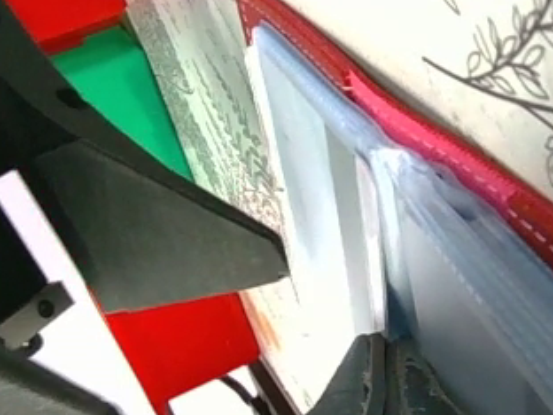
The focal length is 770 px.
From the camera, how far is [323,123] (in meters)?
0.14

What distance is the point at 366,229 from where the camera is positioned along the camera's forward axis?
0.445 ft

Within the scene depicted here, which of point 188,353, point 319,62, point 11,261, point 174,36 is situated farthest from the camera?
point 188,353

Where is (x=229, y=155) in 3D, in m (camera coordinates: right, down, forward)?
(-0.016, -0.020, 0.301)

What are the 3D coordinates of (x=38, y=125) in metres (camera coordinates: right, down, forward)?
(-0.064, -0.022, 0.223)

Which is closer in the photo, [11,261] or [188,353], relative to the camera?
[11,261]

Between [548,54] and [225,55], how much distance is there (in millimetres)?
161

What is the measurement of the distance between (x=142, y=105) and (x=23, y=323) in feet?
0.70

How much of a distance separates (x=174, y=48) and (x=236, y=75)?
0.329ft

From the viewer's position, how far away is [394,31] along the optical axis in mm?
111

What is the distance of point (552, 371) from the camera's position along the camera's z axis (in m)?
0.08

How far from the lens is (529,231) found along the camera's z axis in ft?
0.30

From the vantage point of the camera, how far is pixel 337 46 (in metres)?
0.14

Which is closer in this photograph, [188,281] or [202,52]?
[188,281]

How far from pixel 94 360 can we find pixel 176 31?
0.53m

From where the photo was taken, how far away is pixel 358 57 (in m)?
0.13

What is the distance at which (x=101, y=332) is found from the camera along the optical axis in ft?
2.46

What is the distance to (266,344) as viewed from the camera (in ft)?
1.54

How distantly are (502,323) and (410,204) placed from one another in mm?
25

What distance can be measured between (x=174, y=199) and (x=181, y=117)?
18.5 centimetres

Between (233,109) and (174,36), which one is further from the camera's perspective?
(174,36)

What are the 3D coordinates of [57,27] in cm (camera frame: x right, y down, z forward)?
(-10.5, -8.8, 40.2)

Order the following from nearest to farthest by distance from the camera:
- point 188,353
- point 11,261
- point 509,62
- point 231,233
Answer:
1. point 509,62
2. point 231,233
3. point 11,261
4. point 188,353
